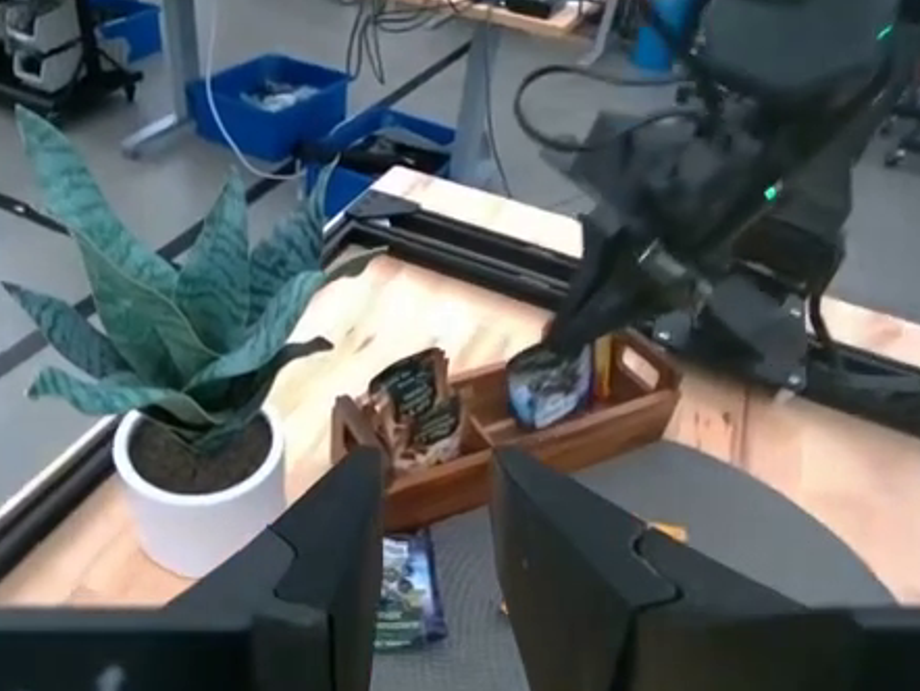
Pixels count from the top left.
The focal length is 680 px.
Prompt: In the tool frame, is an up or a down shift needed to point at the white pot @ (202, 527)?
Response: down

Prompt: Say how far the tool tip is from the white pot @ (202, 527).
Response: 11.2 inches

